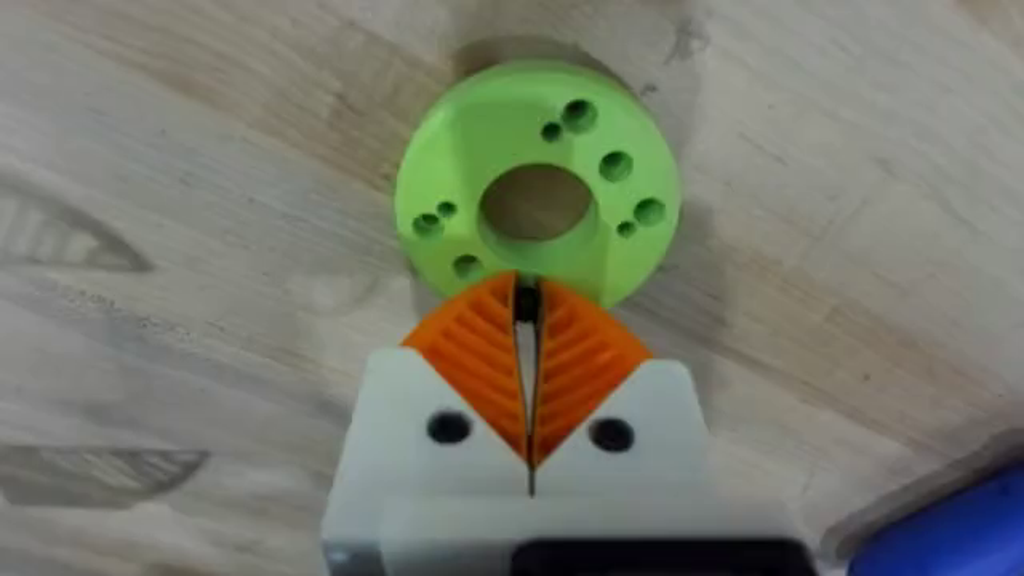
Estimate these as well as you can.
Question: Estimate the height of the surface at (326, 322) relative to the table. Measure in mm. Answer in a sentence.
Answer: Its height is 0 mm.

